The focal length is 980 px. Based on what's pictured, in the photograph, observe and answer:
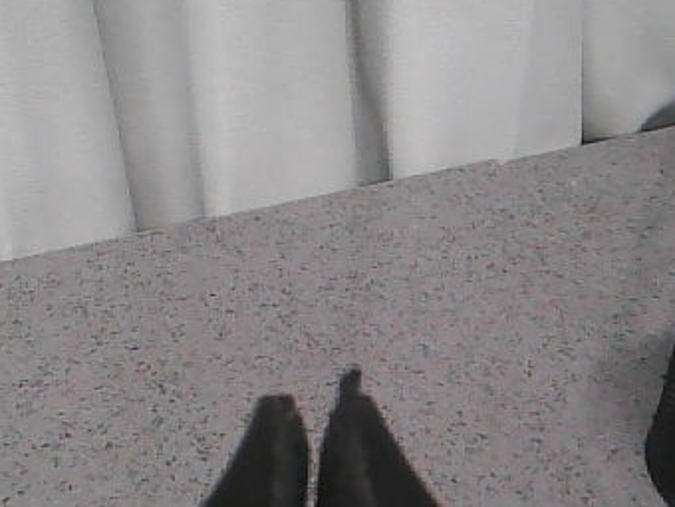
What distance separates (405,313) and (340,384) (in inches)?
2.33

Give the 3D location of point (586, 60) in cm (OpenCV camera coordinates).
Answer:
(16.0, -12.4, 62.6)

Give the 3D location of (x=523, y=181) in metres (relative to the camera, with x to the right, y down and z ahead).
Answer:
(0.109, -0.042, 0.575)

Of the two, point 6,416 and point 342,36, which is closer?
point 6,416

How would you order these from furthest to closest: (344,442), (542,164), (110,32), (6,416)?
(542,164) → (110,32) → (6,416) → (344,442)

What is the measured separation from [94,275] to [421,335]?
0.550 ft

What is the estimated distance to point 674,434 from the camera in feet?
1.26

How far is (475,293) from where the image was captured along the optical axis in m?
0.49

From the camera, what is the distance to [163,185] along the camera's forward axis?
1.797 ft

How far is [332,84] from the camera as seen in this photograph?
1.773 feet

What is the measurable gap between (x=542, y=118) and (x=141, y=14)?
250mm

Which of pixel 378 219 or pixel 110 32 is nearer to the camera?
pixel 110 32

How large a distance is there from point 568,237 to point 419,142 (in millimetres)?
104

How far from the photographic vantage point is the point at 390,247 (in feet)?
1.71

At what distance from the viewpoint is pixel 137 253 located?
51.1cm

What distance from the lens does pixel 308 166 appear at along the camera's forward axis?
0.56m

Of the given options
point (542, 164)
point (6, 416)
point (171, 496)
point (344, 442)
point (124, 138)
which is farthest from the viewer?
point (542, 164)

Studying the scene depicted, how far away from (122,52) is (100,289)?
121mm

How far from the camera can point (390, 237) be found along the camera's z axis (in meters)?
0.53

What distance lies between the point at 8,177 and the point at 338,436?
16.29 inches

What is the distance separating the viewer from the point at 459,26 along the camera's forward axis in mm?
533

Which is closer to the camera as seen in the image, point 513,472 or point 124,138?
point 513,472

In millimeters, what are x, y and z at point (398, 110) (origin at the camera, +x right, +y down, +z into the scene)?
(35, -83, 563)
